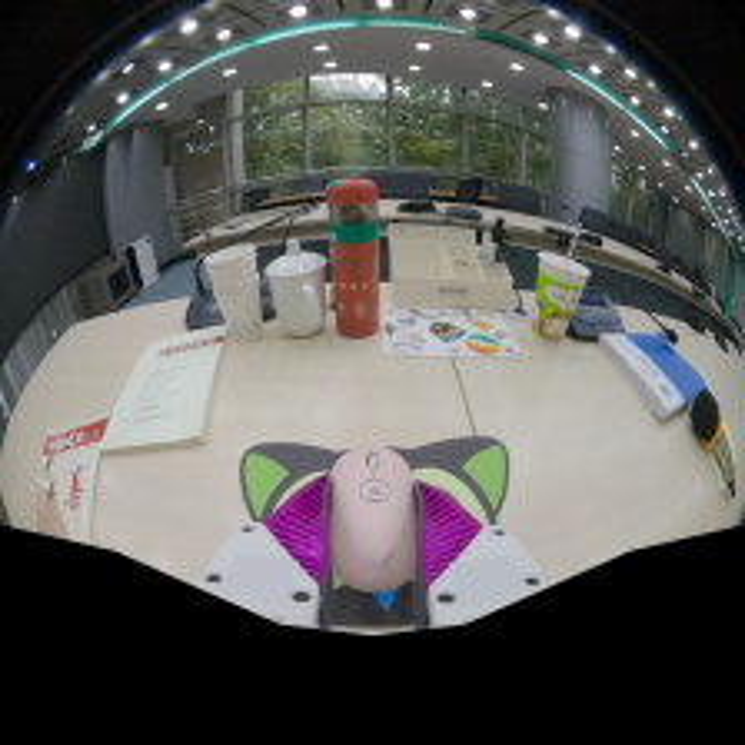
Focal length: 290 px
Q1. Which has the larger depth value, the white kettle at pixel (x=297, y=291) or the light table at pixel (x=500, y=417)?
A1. Depth comparison of the white kettle at pixel (x=297, y=291) and the light table at pixel (x=500, y=417): the farther is the white kettle.

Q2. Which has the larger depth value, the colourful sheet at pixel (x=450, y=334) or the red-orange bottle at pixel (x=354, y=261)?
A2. Depth comparison of the colourful sheet at pixel (x=450, y=334) and the red-orange bottle at pixel (x=354, y=261): the farther is the colourful sheet.

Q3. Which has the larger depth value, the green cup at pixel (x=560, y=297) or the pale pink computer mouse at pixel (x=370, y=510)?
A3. Depth comparison of the green cup at pixel (x=560, y=297) and the pale pink computer mouse at pixel (x=370, y=510): the farther is the green cup.

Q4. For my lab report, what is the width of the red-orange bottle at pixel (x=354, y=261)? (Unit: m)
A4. In reality, the red-orange bottle at pixel (x=354, y=261) is 0.060m wide.

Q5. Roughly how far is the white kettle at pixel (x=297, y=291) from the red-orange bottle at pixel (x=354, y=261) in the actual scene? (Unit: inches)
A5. Between the white kettle at pixel (x=297, y=291) and the red-orange bottle at pixel (x=354, y=261), the distance is 3.3in.

